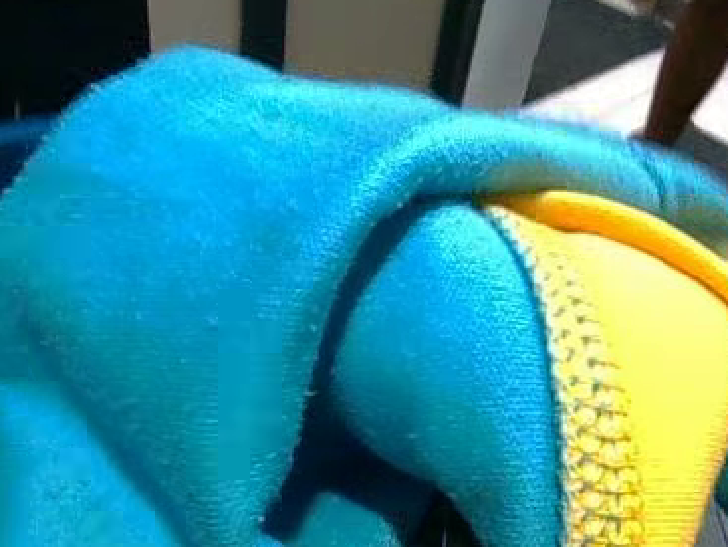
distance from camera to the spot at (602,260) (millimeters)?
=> The depth is 72 mm.
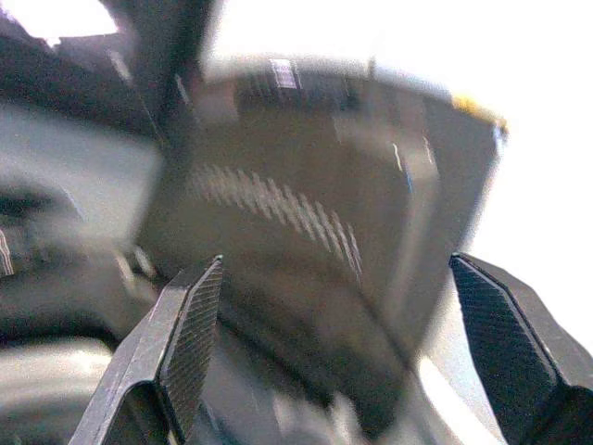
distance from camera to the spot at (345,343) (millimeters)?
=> The depth is 324 mm.
